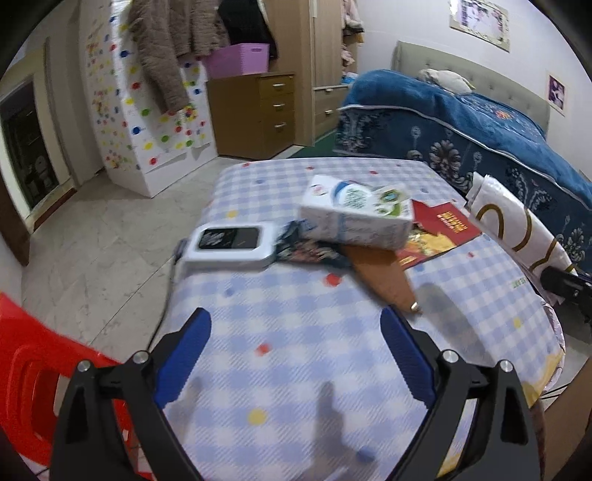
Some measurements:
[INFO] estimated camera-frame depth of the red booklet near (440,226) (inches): 10.4
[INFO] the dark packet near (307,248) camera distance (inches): 8.8
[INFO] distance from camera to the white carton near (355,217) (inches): 7.7
